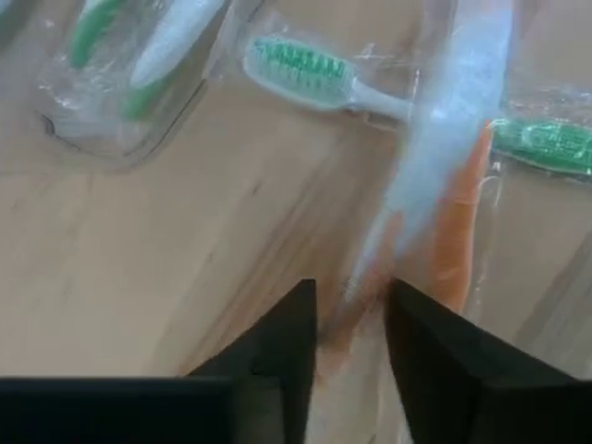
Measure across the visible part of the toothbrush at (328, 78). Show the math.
Real size ≈ 1.5 cm
Endpoints: (317, 108), (337, 58)
Size in the image = √((337 - 317)² + (108 - 58)²) = 54 px
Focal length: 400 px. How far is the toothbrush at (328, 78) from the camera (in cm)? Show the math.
Distance = focal length · real size / size in the image = 400 · 1.5 / 54 = 11.1 cm
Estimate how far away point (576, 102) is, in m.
0.102
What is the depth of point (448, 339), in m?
0.070
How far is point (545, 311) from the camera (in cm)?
10.7
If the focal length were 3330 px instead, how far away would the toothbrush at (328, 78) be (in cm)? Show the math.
Distance = focal length · real size / size in the image = 3330 · 1.5 / 54 = 92.5 cm
